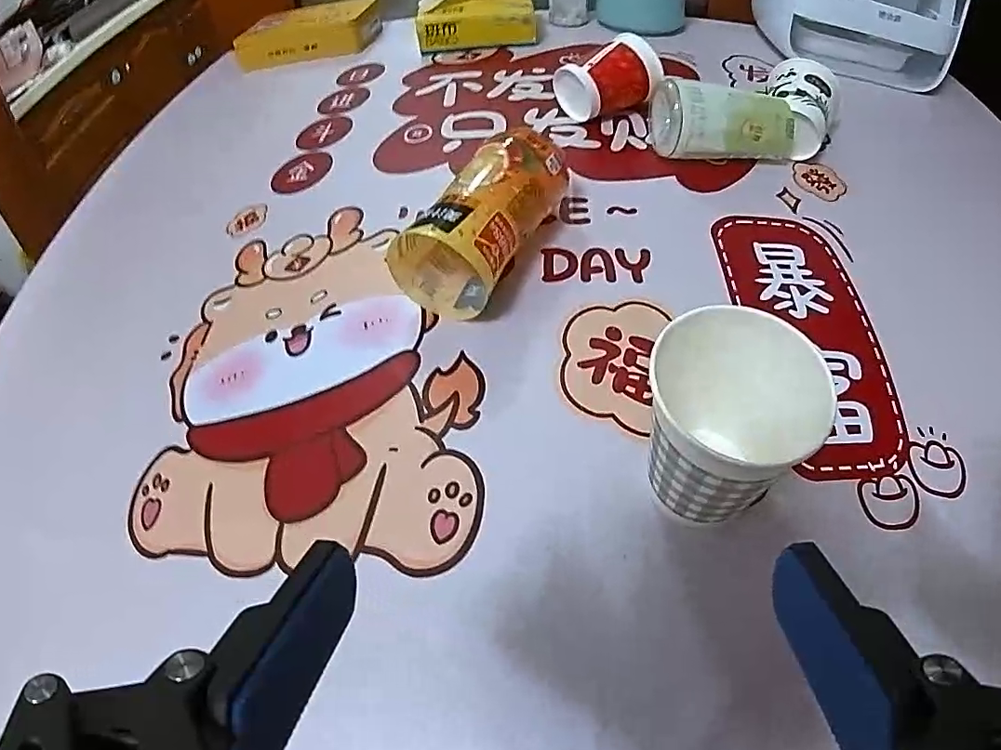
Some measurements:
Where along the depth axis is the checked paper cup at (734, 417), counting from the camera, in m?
Close to 0.226 m.

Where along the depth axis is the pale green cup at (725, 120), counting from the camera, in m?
Close to 0.380 m.

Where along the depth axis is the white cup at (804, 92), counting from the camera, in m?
Close to 0.401 m.

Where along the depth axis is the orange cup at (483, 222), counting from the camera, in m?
Close to 0.296 m.

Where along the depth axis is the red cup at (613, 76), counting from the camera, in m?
Close to 0.421 m.

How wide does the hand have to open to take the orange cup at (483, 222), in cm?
Maybe 5.8 cm.

